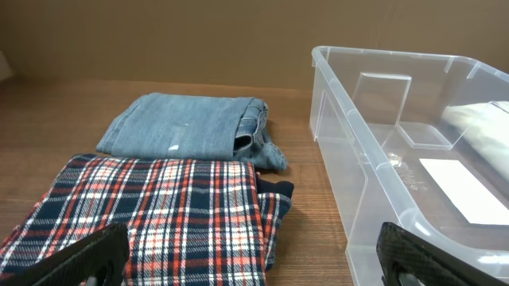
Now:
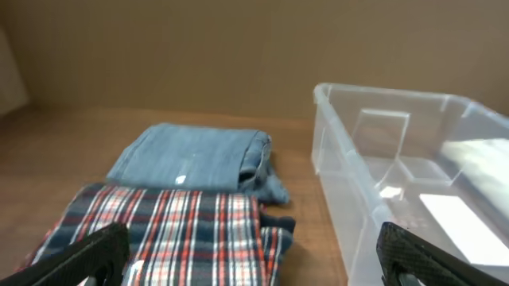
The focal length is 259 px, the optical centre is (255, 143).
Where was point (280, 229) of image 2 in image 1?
[277, 195]
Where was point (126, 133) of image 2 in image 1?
[116, 105]
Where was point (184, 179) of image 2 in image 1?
[178, 147]
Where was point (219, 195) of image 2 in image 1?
[213, 163]
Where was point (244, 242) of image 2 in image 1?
[241, 208]
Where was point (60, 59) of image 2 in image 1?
[39, 26]
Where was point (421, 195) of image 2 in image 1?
[421, 160]
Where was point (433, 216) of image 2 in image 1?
[432, 180]
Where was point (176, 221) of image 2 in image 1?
[170, 189]
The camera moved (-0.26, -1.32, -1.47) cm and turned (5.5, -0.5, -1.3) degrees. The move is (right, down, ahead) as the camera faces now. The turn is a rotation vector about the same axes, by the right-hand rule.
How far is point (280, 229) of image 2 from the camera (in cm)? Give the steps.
In image 1: (277, 195)
Lens distortion: small
With the camera's turn undone = (277, 195) rotated by (-5.5, 0.5, 1.3) degrees = (278, 222)
Shift in y = 222 − 229 = -7 px, too small to triangulate
Estimated depth ≈ 27.6 cm
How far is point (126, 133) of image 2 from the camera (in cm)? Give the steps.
In image 1: (116, 105)
Lens distortion: small
With the camera's turn undone = (116, 105) rotated by (-5.5, 0.5, 1.3) degrees = (121, 127)
Shift in y = 127 − 133 = -6 px, too small to triangulate
Estimated depth ≈ 52.7 cm
